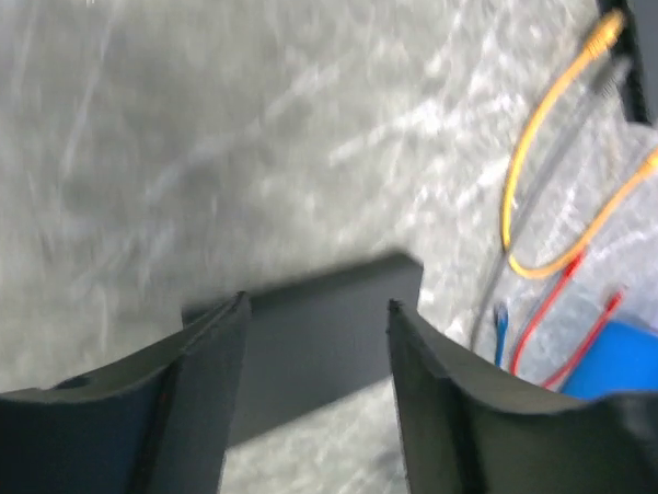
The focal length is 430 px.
Q: Work out how far point (135, 403) is from the camera's viewpoint.
A: 66 mm.
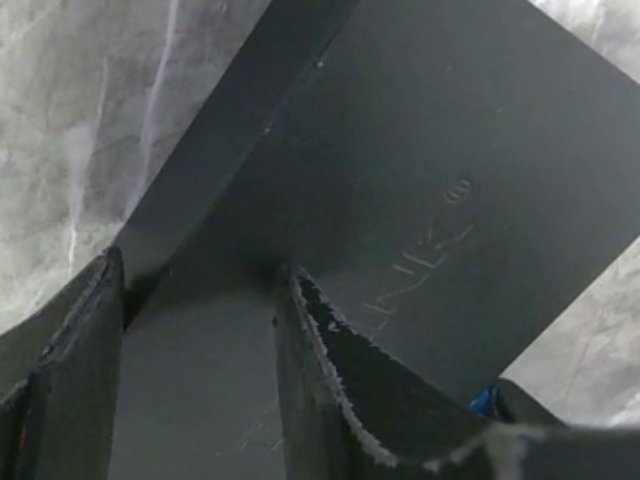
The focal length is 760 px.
Q: Work out how far point (198, 90) is from the camera's viewpoint.
A: 146 mm.
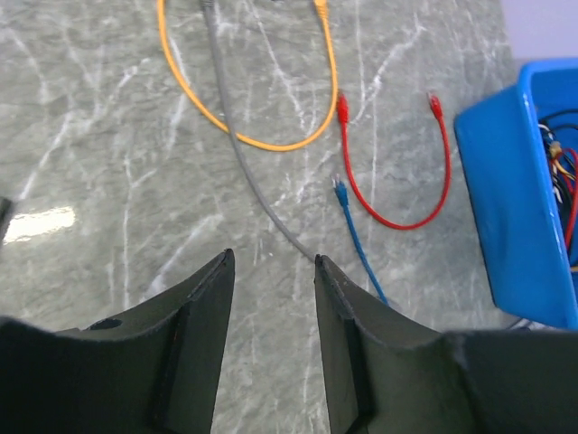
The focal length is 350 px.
Q: Work out how far point (147, 334) is from the camera's viewpoint.
A: 66 mm.
